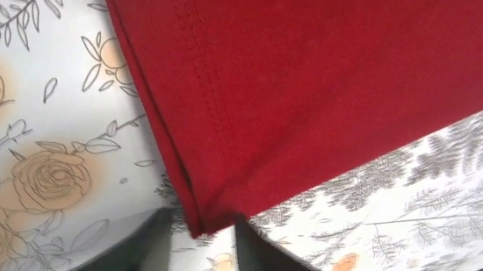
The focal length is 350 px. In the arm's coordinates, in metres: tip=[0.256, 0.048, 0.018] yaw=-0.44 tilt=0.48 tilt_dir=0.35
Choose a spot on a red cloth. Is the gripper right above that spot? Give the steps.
Red cloth: pixel (283, 74)
Where the gripper would land: (199, 217)
Gap right in the image ≈ 0.036 m
Gap up in the image ≈ 0.058 m
Image right, in the arm's axes = (cos(yaw), sin(yaw)) = (cos(-0.44), sin(-0.44)) = (0.905, -0.426)
Image up, in the arm's axes = (-sin(yaw), cos(yaw)) = (0.426, 0.905)
Move = gap right · image right + gap up · image up = 0.036 · (0.905, -0.426) + 0.058 · (0.426, 0.905) = (0.057, 0.037) m
Target = tip + move = (0.256, 0.048) + (0.057, 0.037) = (0.313, 0.085) m
Length of the move = √(0.057² + 0.037²) = 0.068 m
Lined up (within 0.02 m)? 0.068 ≥ 0.02, so no
